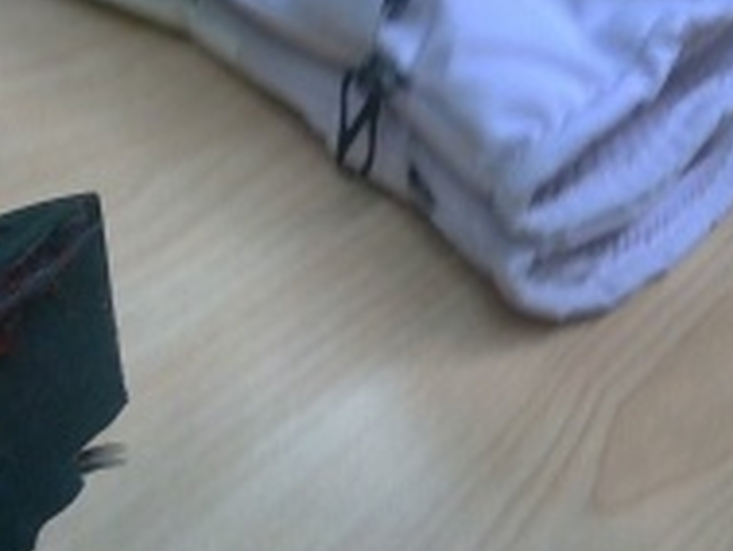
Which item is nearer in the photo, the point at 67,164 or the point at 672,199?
the point at 672,199

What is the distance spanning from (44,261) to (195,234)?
129 mm

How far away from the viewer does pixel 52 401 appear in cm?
7.7

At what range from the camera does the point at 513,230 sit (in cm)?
16.1

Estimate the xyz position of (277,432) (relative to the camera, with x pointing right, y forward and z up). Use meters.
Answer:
(-0.017, 0.166, -0.030)

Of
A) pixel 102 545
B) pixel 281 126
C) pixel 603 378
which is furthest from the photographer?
pixel 281 126

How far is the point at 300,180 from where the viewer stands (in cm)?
21.7

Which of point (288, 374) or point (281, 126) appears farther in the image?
point (281, 126)

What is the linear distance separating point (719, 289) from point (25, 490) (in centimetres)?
16.3

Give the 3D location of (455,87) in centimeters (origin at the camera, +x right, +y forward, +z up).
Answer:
(1.7, 15.5, 3.5)

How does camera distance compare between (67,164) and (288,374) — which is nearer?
(288,374)

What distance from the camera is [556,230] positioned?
162mm

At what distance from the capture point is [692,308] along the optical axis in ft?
0.620

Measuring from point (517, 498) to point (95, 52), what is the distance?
0.183 m

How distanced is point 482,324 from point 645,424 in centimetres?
4.0

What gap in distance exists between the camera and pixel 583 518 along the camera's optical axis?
154mm

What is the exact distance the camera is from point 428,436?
0.166 m

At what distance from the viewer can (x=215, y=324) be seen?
18.4 centimetres

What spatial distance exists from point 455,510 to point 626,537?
31 mm

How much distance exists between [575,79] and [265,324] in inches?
3.25

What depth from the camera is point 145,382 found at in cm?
17.4

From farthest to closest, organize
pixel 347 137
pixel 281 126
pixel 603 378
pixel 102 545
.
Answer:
pixel 281 126
pixel 347 137
pixel 603 378
pixel 102 545

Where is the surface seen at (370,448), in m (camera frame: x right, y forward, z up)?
(0.001, 0.164, -0.032)
